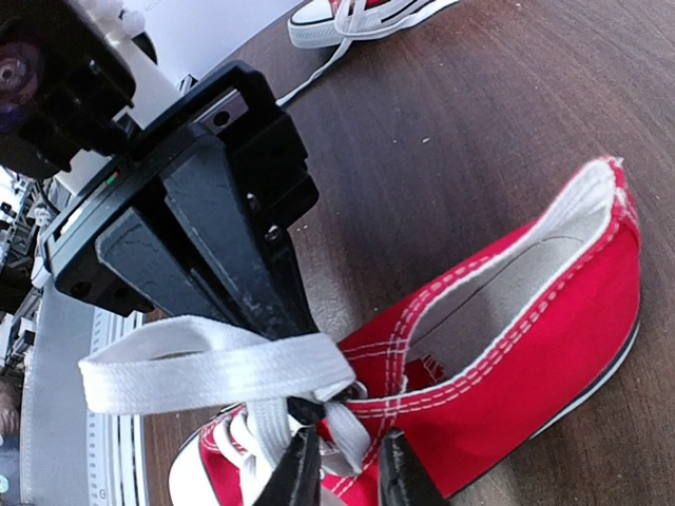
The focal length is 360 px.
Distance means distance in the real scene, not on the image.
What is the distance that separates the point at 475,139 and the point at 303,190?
0.359 ft

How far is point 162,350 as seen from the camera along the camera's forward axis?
7.1cm

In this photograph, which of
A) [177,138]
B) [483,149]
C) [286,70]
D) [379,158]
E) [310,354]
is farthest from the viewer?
[286,70]

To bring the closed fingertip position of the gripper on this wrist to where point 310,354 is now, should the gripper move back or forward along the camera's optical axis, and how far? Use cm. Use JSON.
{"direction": "back", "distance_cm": 2.3}

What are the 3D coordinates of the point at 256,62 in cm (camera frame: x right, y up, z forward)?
(-10.6, 23.4, 39.4)

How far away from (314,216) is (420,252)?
8.0 cm

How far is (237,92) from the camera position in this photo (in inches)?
4.27

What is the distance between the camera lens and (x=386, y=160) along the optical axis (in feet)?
0.713

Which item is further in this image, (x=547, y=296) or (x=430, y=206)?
(x=430, y=206)

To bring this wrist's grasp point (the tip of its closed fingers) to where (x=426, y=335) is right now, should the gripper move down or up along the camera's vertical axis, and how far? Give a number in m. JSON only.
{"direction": "up", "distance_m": 0.027}

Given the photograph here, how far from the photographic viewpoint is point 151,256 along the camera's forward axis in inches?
3.44

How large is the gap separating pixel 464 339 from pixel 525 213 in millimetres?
81

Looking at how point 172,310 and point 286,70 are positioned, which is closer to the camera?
point 172,310

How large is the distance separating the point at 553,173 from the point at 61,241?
211 mm

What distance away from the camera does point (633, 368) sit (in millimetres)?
106

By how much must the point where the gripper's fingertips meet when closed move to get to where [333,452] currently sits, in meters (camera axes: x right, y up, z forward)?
(-0.004, -0.004, 0.001)

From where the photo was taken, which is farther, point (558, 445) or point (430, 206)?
point (430, 206)

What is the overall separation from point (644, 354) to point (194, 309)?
0.164 metres

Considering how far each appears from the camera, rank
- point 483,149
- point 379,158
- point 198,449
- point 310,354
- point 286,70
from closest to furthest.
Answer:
point 310,354 → point 198,449 → point 483,149 → point 379,158 → point 286,70

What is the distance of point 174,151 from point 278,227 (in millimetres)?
52

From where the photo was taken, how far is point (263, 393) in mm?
63

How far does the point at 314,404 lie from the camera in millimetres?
88

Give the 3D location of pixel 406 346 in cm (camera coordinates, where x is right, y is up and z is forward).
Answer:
(1.8, -2.7, 9.9)

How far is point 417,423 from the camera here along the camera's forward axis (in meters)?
0.090

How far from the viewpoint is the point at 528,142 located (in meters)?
0.169

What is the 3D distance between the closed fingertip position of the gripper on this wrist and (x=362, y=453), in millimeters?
6

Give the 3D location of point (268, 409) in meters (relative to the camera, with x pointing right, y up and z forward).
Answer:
(-0.017, -0.036, 0.076)
